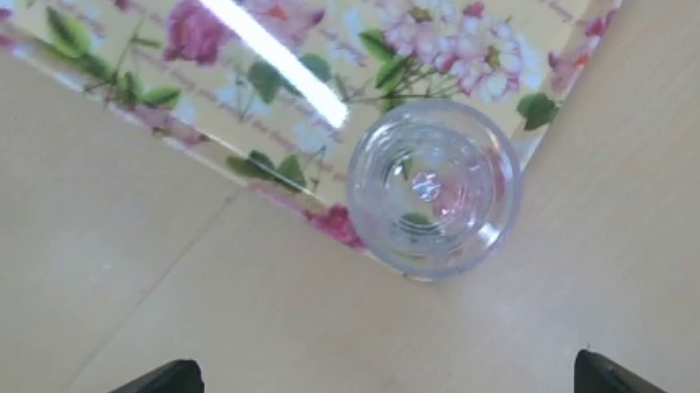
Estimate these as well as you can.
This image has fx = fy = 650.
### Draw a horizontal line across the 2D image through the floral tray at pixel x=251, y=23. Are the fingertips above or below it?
Below.

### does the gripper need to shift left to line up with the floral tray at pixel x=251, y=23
Yes.

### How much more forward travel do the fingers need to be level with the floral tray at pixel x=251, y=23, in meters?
0.197 m.

